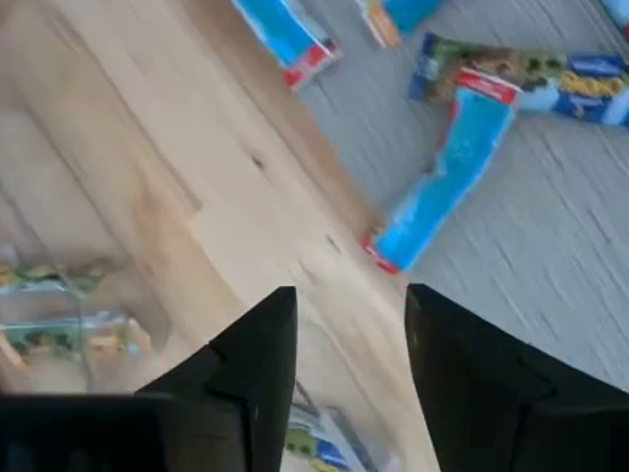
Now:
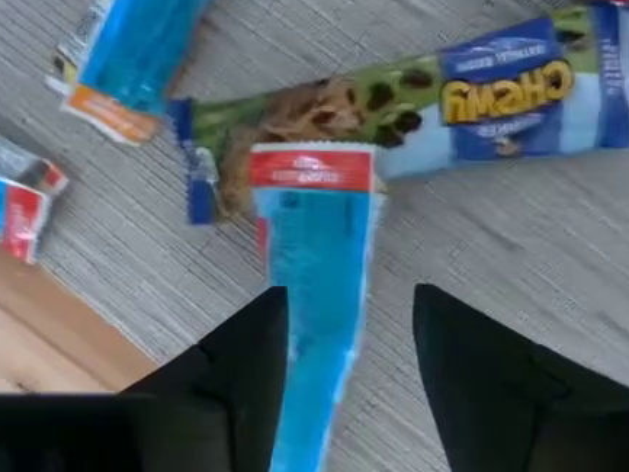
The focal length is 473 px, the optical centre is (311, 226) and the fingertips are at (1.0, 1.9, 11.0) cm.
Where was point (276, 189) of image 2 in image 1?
[471, 90]
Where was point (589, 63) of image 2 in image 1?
out of view
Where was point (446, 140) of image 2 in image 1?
[554, 97]
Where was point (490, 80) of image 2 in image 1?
[586, 76]
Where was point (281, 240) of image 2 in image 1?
[461, 115]
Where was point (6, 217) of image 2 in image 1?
[298, 59]
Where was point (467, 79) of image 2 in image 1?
[576, 71]
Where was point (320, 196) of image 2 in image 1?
[488, 103]
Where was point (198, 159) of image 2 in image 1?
[427, 65]
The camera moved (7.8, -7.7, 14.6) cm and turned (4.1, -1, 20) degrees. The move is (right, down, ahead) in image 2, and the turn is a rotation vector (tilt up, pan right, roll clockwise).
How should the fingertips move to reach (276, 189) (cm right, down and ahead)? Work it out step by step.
Match in image 1: (471, 90)
Lens distortion: small
Without the rotation = (471, 90) rotated by (-4.1, 1, -20) degrees = (427, 78)
Parallax in x = 427 - 276 = 151 px
Pixels from centre = 427 - 311 = 116 px
Depth = (focal length * move right - pixels from centre * move ahead) / parallax = (473 * 7.8 - 116 * 14.6) / 151 = (3689.4 - 1693.6) / 151 = 1995.8 / 151 = 13.2 cm
Right of the camera = (x - centre x) * depth / focal length = (276 - 311) * 13.2 / 473 = -1.0 cm
Down from the camera = (y - centre y) * depth / focal length = (189 - 226) * 13.2 / 473 = -1.0 cm
Offset = (right, down, depth) - fingertips = (-1.0, -1.0, 13.2) - (1.0, 1.9, 11.0) = (-2.0, -2.9, 2.2) cm
Between the fingers? no
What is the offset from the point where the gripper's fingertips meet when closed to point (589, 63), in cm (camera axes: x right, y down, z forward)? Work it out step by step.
Match in image 1: out of view, so can't triangulate
Depth by eye ≈ 12.1 cm
Right of the camera ≈ 7.2 cm
Down from the camera ≈ -4.3 cm
Offset = (right, down, depth) - fingertips = (7.2, -4.3, 12.1) - (1.0, 1.9, 11.0) = (6.2, -6.2, 1.1) cm
Between the fingers? no
